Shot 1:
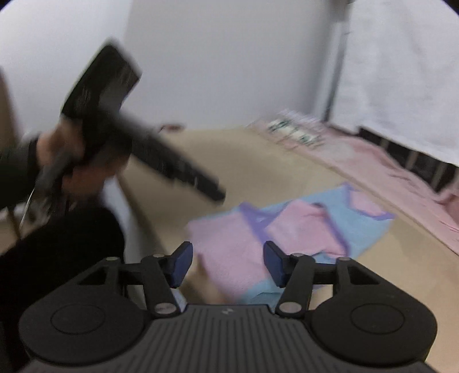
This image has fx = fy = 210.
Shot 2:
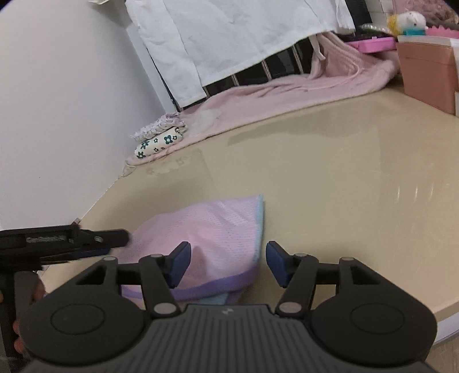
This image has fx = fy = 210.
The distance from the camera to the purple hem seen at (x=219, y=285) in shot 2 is 13.8 centimetres.
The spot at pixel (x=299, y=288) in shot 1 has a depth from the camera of 6.7 centimetres.
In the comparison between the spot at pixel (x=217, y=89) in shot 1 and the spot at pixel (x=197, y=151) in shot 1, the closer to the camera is the spot at pixel (x=197, y=151) in shot 1.
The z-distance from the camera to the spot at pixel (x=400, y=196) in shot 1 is 48.0 centimetres.
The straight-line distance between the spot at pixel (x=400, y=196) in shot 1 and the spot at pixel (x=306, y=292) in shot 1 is 62.8 centimetres.
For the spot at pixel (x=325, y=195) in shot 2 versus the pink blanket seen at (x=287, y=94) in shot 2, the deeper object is the pink blanket seen at (x=287, y=94) in shot 2.
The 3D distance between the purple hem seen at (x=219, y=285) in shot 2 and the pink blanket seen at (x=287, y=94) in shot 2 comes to 65.1 centimetres.
